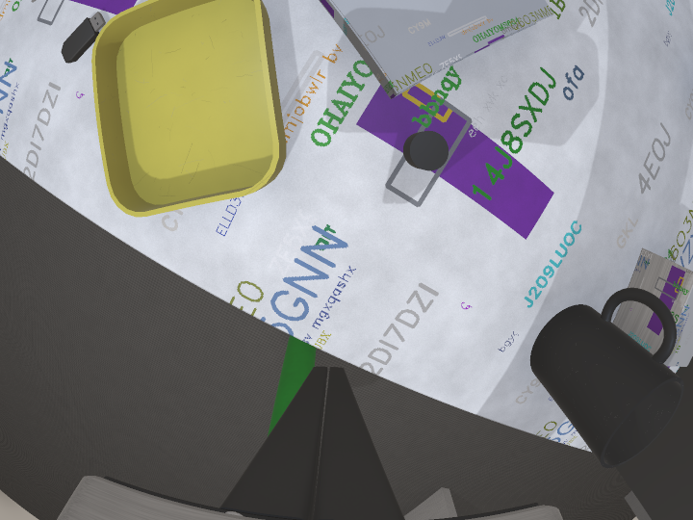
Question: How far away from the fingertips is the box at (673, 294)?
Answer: 27.3 cm.

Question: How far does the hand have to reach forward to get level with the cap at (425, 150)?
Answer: 7.5 cm.

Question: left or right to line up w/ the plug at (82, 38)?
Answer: Left.

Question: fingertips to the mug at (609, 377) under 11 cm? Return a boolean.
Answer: False

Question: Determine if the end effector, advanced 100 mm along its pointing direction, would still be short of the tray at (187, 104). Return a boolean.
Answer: False

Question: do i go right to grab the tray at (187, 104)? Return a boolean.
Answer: False

